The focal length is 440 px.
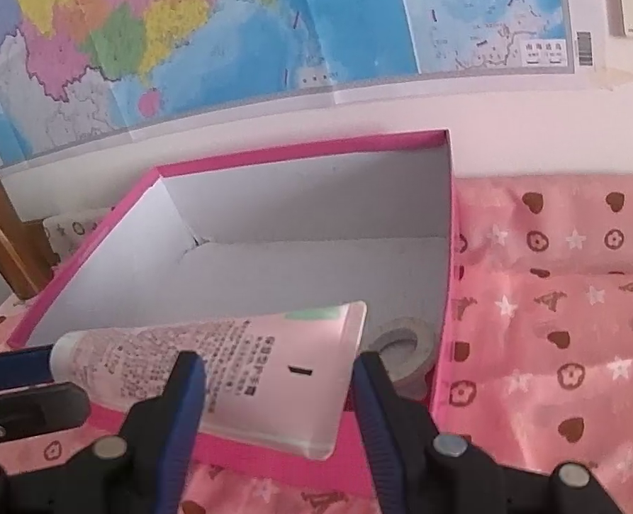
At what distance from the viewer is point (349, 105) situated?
0.365 m

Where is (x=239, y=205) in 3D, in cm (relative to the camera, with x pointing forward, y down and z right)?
(42.4, -5.1, -7.6)

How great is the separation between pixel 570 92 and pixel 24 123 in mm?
646

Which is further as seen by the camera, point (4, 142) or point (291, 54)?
point (4, 142)

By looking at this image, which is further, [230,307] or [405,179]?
[230,307]

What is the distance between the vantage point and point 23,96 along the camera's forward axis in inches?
18.06

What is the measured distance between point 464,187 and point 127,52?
0.356 meters

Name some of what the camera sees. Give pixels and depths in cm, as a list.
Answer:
- white cap (64, 359): 16.8 cm
- tape roll (401, 349): 29.8 cm
- pink open box (307, 147): 36.1 cm

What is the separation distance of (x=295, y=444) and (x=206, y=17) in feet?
1.189

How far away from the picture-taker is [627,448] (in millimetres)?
193

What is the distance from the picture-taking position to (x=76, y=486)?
6.1 cm

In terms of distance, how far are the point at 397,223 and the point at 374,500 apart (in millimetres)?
240

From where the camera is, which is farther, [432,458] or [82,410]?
[82,410]

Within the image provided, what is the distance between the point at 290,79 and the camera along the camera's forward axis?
36.2 cm

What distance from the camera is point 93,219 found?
0.520 m

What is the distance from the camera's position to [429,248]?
0.376m

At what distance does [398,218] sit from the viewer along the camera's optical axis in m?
0.384

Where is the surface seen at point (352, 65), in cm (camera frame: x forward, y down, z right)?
(33.9, -15.9, 3.3)
